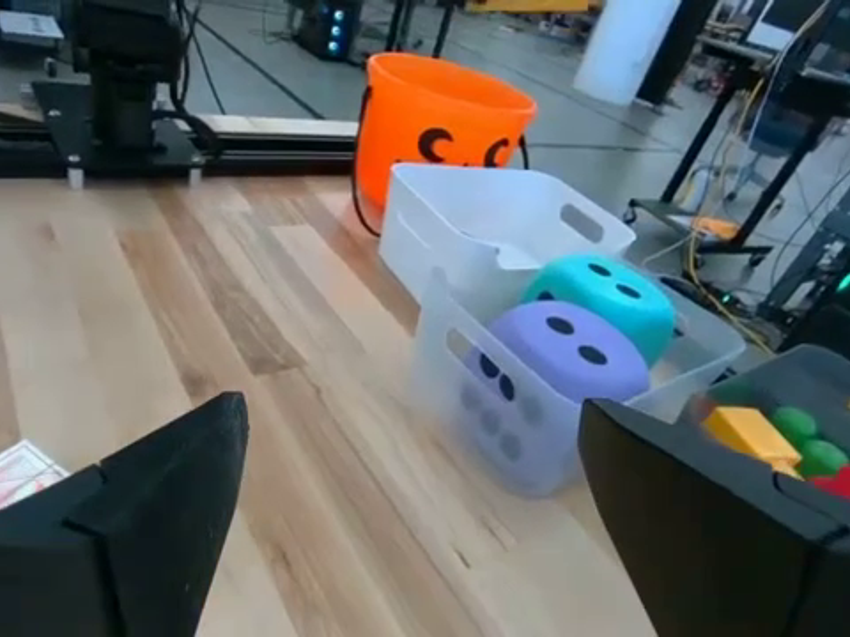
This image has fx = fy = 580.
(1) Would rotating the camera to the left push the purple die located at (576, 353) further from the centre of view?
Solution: yes
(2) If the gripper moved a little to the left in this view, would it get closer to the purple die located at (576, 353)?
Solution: no
